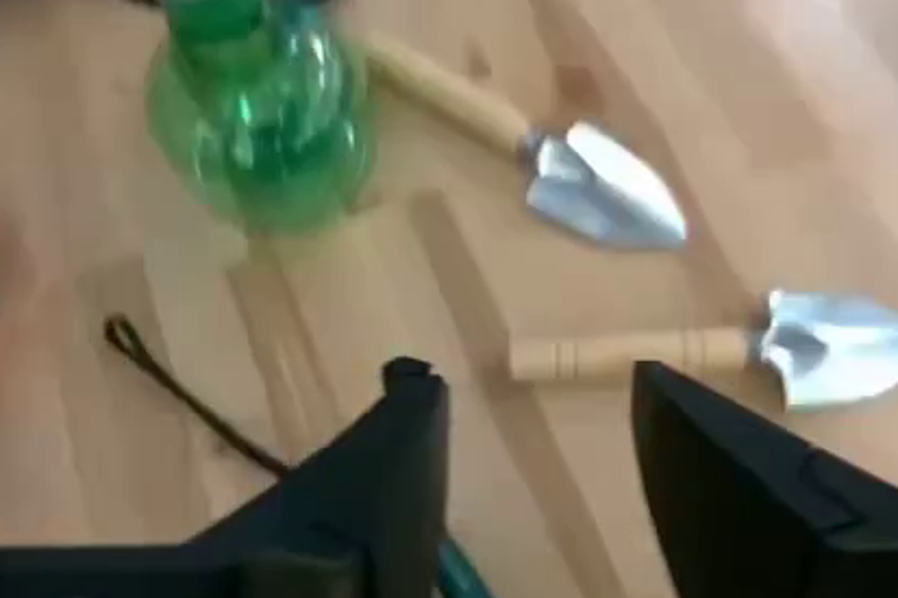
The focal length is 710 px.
> How far does the TCP still need to travel forward to reach the level of the green-and-white spray bottle?
A) 30.4 centimeters
B) 16.0 centimeters
C) 57.9 centimeters
D) 110.1 centimeters
B
> Are my fingertips within 11 centimeters of the wooden handle at pixel (692, 349)?
A) Yes
B) No
B
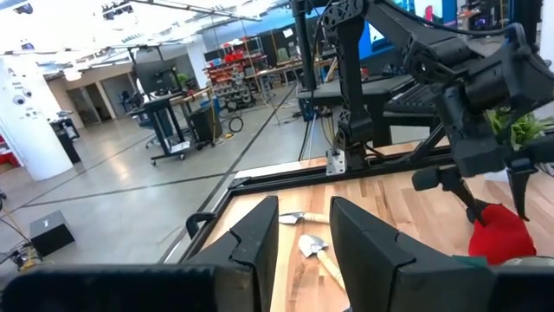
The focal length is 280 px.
> How far does the TCP still need to travel forward to reach the level of the wooden-handled pale trowel at pixel (312, 245)?
A) 81.1 centimeters
B) 34.6 centimeters
C) 52.9 centimeters
B
> Are my fingertips within 66 centimeters of the wooden handle at pixel (324, 258)?
A) No
B) Yes
B
